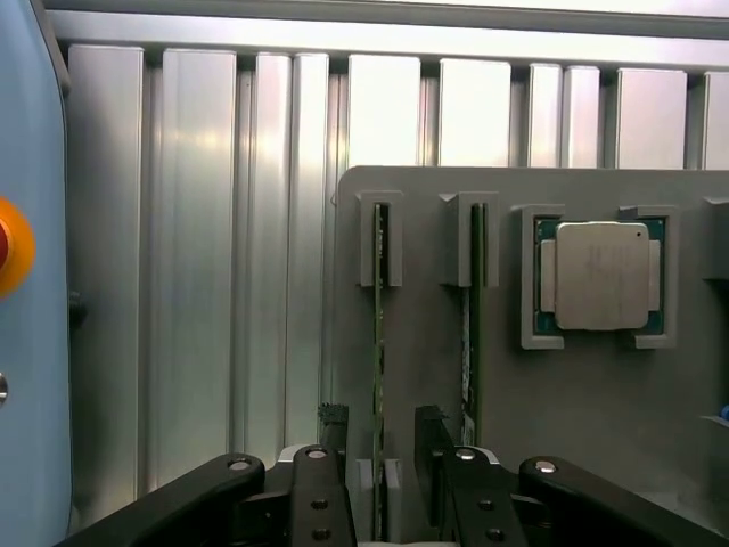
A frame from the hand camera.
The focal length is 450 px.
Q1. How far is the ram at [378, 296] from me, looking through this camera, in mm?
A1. Roughly 165 mm from the viewpoint.

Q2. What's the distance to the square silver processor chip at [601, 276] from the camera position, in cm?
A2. 17.6 cm, roughly.

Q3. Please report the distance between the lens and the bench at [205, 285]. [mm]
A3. Its depth is about 194 mm.

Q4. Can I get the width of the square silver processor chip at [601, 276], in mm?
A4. Close to 38 mm.

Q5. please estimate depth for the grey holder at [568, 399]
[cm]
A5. The camera is 19.1 cm from the grey holder at [568, 399].

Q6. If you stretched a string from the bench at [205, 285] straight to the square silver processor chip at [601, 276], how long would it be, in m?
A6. It's about 0.164 m.

